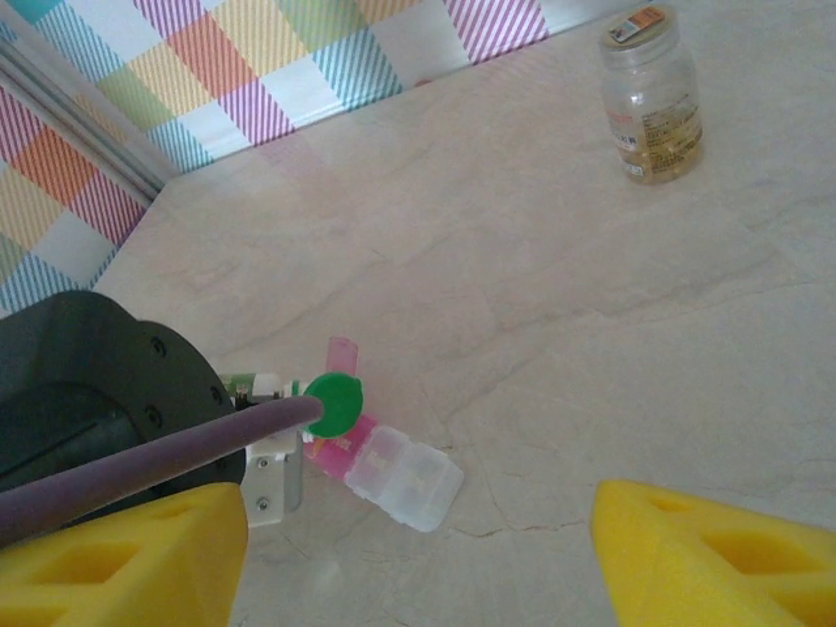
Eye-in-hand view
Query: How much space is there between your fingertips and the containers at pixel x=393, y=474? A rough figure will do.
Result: 19 centimetres.
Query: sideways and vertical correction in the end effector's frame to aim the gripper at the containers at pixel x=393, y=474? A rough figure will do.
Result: 1 centimetre to the left / 13 centimetres down.
